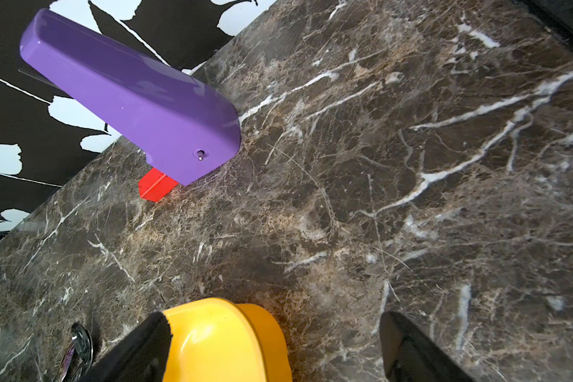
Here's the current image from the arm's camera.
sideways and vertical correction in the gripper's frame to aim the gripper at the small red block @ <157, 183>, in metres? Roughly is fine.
Shift 0.17 m left and 0.07 m down.
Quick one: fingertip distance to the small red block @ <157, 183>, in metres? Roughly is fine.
0.30 m from the fingertips.
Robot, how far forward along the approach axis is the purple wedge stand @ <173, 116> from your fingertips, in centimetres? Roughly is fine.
19 cm or so.
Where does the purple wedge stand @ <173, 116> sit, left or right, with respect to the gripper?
For the purple wedge stand @ <173, 116>, it's left.
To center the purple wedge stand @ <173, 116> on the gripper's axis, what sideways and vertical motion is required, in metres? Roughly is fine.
Move 0.11 m left and 0.03 m up.
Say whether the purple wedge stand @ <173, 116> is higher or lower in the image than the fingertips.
The purple wedge stand @ <173, 116> is higher in the image.
